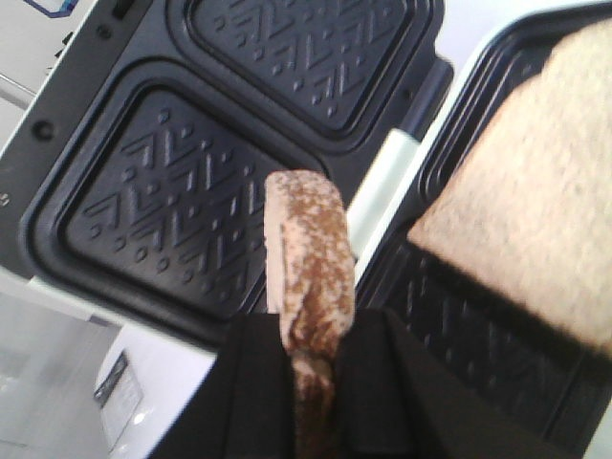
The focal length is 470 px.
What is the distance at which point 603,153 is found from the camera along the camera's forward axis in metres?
0.192

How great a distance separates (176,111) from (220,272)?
0.087 m

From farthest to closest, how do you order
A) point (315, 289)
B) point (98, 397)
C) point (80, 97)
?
point (98, 397), point (80, 97), point (315, 289)

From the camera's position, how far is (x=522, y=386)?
0.188 m

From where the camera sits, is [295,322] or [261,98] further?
[261,98]

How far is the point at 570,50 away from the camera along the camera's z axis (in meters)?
0.234

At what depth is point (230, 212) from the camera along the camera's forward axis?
0.258 m

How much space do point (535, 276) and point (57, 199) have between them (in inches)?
8.33

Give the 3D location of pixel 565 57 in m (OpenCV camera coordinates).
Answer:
(0.129, -0.079, 0.234)

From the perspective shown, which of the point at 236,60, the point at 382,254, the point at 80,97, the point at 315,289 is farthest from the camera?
the point at 382,254

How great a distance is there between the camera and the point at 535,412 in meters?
0.179

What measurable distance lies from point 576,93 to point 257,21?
16.0cm

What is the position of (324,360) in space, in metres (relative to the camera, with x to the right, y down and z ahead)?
(0.005, 0.035, 0.117)

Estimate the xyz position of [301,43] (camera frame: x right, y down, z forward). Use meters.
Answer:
(-0.001, -0.097, 0.263)

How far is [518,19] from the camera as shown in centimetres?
28.4

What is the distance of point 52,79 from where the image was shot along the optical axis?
214mm

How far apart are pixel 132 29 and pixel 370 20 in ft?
0.440

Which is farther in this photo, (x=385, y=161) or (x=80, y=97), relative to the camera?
(x=385, y=161)

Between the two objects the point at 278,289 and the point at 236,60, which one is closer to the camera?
the point at 278,289

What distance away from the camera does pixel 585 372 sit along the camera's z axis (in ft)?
0.562

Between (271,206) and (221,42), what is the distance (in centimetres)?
14.0

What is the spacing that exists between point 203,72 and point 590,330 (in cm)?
20.3

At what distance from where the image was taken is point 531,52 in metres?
0.266
